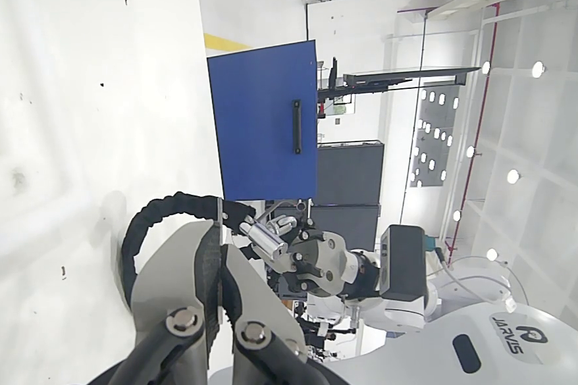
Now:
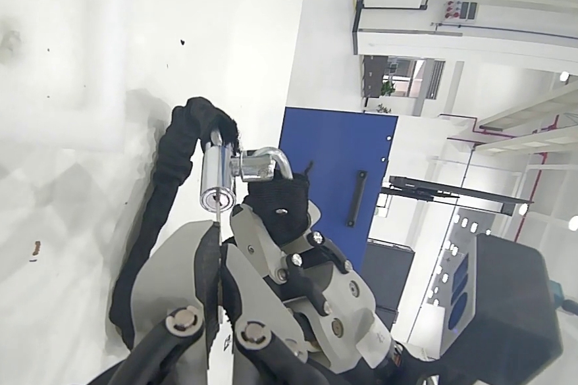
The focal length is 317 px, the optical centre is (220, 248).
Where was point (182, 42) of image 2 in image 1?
[102, 84]
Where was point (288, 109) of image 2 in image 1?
[211, 62]
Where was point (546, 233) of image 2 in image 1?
[512, 87]
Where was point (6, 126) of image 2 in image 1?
[37, 224]
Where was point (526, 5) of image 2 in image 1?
out of view
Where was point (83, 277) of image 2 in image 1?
[95, 274]
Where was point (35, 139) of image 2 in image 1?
[50, 221]
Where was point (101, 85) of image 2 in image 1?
[69, 172]
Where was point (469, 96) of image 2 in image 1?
out of view
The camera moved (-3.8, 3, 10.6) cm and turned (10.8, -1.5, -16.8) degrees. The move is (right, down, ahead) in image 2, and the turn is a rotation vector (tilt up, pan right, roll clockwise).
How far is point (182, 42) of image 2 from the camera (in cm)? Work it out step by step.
Same point in image 1: (102, 84)
Lens distortion: small
Without the rotation = (102, 84) rotated by (-10.8, 1.5, 16.8) degrees = (160, 131)
Parallax in y = 131 - 42 = 89 px
Pixels from centre = 131 - 248 = -117 px
Depth = (focal length * move down - pixels from centre * move ahead) / parallax = (317 * 3 - (-117) * 10.6) / 89 = (951 - (-1240.2)) / 89 = 2191.2 / 89 = 24.6 cm
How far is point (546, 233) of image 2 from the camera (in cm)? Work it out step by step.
Same point in image 1: (512, 87)
Lens distortion: too large to triangulate
Estimated depth ≈ 491.6 cm
